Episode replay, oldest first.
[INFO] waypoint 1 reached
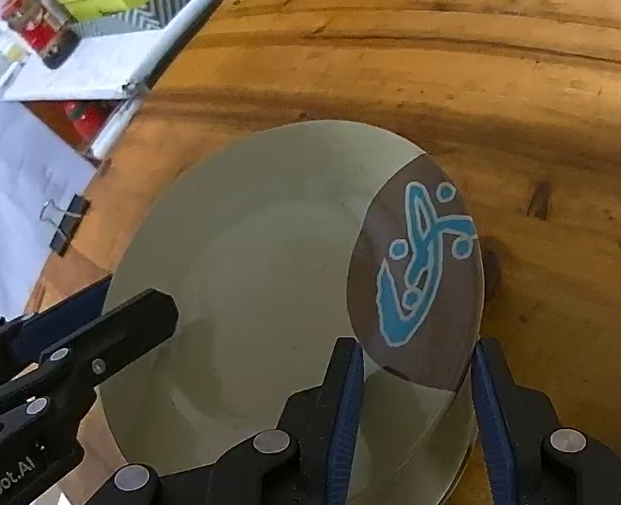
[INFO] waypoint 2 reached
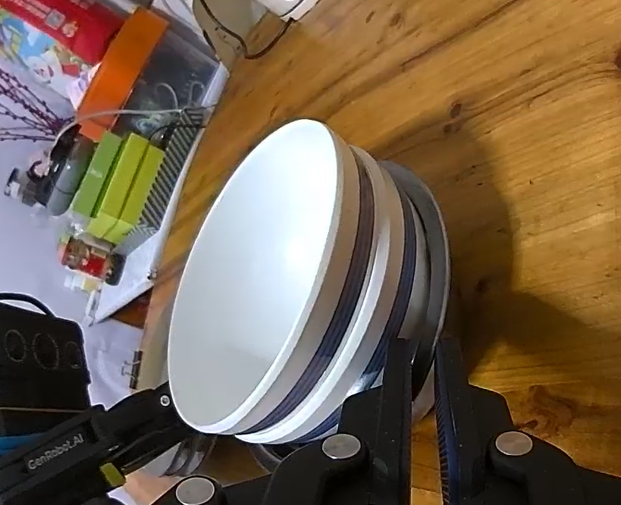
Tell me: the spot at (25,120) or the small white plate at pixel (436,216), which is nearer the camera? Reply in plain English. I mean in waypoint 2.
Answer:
Of the spot at (25,120) and the small white plate at pixel (436,216), the lower depth value goes to the small white plate at pixel (436,216).
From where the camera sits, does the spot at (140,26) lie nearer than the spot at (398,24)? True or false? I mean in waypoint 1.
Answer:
False
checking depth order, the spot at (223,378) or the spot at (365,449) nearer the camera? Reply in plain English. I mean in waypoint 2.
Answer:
Looking at the spot at (223,378) and the spot at (365,449), the camera sits closer to the spot at (365,449).
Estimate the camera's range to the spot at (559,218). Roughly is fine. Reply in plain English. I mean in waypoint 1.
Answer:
The range from the camera to the spot at (559,218) is 0.17 metres.
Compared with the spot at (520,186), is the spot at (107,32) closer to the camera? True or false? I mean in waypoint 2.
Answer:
False
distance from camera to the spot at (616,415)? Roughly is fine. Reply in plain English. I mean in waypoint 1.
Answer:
Relative to the camera, the spot at (616,415) sits at a depth of 0.13 metres.
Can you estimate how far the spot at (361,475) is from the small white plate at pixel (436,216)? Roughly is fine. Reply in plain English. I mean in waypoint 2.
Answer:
The direct distance between the small white plate at pixel (436,216) and the spot at (361,475) works out to 0.09 metres.
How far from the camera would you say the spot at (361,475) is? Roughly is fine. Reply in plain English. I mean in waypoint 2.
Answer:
The spot at (361,475) appears at a camera distance of 0.08 metres.
